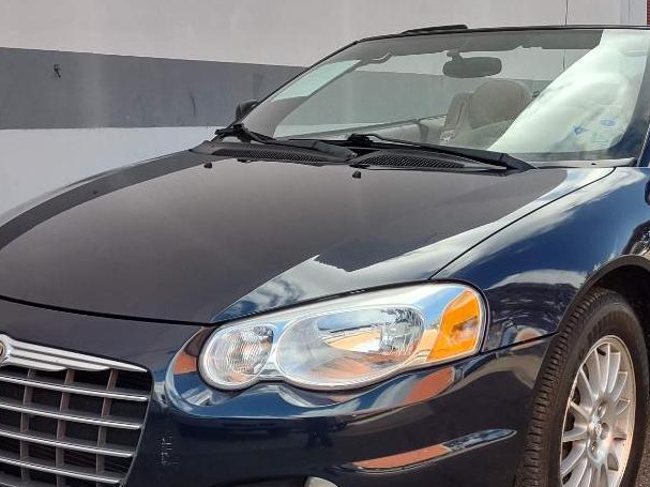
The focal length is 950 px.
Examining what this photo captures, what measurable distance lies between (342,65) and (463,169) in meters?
1.29

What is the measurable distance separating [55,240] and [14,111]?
7.49 feet

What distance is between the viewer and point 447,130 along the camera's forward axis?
3191mm

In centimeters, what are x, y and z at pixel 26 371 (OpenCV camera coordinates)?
(-65, 28, 211)

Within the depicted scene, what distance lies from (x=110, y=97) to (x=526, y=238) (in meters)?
3.33

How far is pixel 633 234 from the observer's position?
2527 mm

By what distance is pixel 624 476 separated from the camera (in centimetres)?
259

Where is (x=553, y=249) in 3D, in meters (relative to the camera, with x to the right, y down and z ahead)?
(0.55, 0.02, 2.27)

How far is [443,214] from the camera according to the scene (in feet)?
7.72

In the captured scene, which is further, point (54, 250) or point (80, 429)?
point (54, 250)

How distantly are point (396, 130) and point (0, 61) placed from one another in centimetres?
216

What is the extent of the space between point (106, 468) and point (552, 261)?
1.12 meters

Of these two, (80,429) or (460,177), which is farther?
(460,177)

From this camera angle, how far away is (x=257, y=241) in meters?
2.31

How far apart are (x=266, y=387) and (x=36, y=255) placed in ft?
2.72

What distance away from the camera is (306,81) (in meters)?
3.83

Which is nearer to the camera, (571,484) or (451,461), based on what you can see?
(451,461)

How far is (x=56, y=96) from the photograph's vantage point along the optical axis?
4.76m

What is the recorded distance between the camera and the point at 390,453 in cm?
194

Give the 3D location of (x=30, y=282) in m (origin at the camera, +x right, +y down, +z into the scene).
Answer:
(-0.70, 0.09, 2.30)

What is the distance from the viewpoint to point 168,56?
5.41m
